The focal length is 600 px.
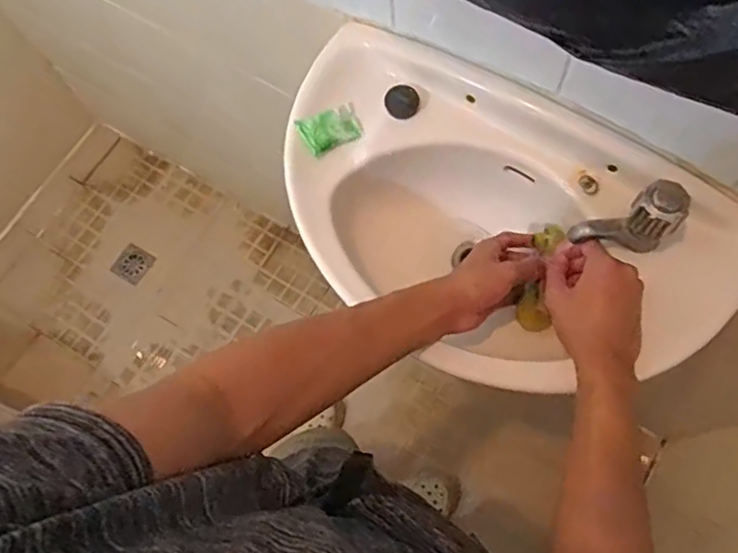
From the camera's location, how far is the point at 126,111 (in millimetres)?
1847

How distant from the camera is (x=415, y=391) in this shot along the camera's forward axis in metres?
1.61

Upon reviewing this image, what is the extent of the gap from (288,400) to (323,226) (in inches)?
9.96

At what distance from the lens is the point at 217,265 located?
5.887 ft

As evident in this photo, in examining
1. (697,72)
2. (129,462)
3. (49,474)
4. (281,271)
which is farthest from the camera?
(281,271)

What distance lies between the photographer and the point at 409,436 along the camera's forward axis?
1.56 meters

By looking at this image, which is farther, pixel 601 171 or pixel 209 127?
pixel 209 127

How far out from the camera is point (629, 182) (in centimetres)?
62.3

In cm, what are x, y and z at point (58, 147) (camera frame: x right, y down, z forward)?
(-90.8, -37.8, 184.8)

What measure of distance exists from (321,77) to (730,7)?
42.4 centimetres

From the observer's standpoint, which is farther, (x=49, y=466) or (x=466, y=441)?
(x=466, y=441)

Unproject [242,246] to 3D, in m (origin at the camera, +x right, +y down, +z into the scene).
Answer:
(-0.362, -0.086, 1.780)

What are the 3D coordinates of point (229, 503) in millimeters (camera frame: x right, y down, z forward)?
(-87, 143, 378)

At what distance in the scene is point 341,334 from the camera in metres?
0.48

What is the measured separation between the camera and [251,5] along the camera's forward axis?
5.468ft

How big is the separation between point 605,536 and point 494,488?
3.768ft

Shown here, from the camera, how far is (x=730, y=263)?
575mm

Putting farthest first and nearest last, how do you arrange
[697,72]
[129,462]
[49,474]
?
1. [697,72]
2. [129,462]
3. [49,474]

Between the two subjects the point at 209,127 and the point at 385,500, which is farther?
the point at 209,127

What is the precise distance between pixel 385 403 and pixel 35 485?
1.39m

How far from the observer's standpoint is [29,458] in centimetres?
26.8

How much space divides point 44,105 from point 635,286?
1730 millimetres

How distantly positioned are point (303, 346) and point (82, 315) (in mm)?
1499
